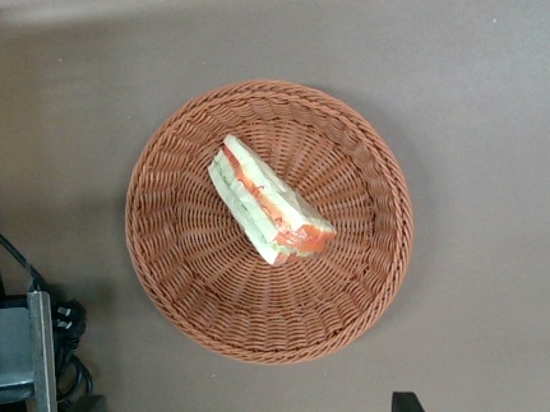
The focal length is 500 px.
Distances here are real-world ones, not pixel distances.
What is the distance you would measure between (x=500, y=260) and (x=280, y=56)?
12.82 inches

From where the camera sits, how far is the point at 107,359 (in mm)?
613

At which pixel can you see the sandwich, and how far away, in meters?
(267,202), 0.455 meters

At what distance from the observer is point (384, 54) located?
1.655 ft

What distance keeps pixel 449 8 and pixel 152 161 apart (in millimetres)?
340

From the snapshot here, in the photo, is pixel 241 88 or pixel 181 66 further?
pixel 181 66

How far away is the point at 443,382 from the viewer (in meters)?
0.56

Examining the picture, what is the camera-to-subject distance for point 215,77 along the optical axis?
534mm

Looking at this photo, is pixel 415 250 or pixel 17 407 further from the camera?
pixel 17 407

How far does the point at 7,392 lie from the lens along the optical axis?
1.842ft

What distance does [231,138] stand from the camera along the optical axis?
51.4cm

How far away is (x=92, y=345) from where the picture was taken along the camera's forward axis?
61.3 cm

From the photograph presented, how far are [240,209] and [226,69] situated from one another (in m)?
0.16

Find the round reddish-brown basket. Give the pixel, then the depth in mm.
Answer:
(162, 262), 541 mm

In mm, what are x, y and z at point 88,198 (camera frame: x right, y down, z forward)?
(-209, -9, 579)

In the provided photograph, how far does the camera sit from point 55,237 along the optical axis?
0.59 metres

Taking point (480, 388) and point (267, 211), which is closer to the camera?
point (267, 211)

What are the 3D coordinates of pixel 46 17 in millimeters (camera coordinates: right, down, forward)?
(-244, -203, 550)

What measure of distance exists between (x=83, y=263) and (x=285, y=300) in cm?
24.0
